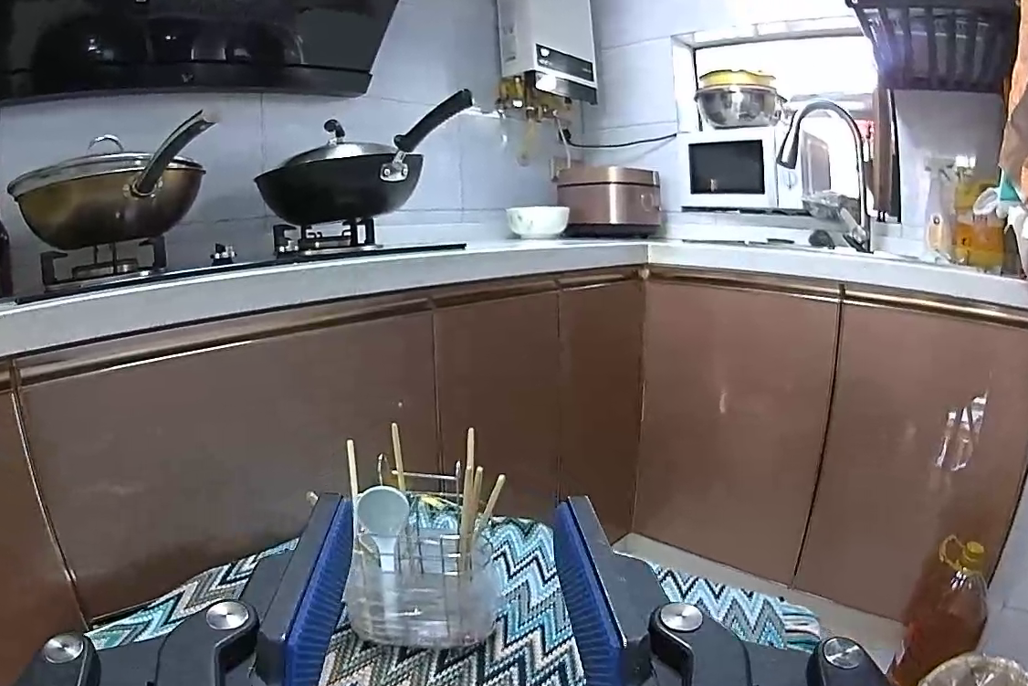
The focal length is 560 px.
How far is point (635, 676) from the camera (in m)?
0.07
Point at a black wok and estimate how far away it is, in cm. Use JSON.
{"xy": [336, 181], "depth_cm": 88.9}
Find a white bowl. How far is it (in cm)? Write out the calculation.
Position in the image: (543, 218)
Edge pixels: (508, 222), (567, 222)
Apparent size = 567 - 508 = 59 px
Real size ≈ 16.5 cm
Distance = focal length · real size / apparent size = 560 · 16.5 / 59 = 156.6 cm
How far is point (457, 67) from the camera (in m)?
1.46
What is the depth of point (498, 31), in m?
1.52
